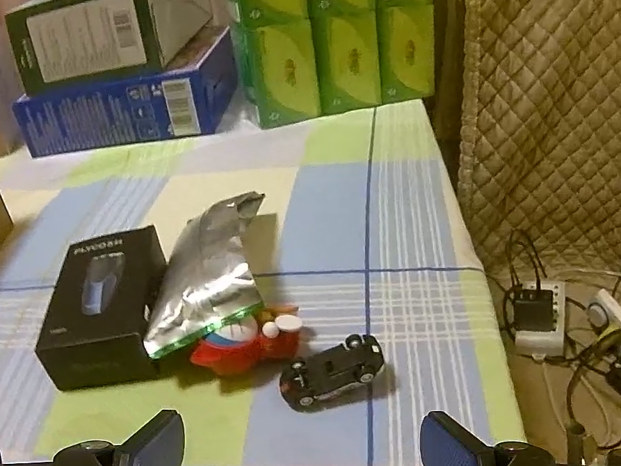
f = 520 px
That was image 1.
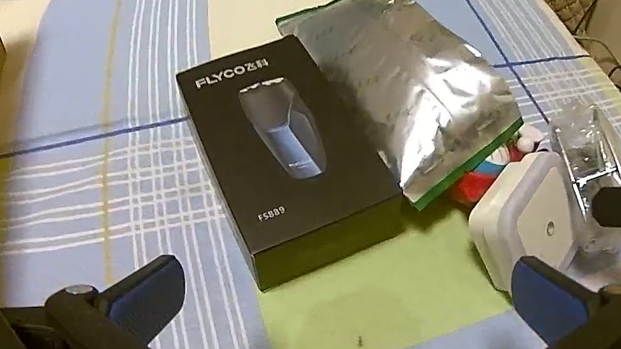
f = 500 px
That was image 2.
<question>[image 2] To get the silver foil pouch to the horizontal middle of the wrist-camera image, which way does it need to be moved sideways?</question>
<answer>left</answer>
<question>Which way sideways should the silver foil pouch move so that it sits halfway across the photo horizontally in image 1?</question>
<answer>right</answer>
